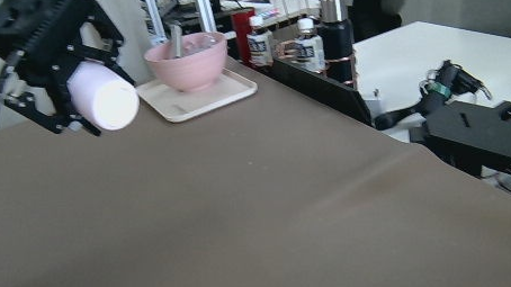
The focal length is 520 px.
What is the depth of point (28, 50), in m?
0.45
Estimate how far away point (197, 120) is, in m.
1.07
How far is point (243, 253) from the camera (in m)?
0.65
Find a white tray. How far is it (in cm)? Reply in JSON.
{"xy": [176, 105], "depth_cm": 110.5}
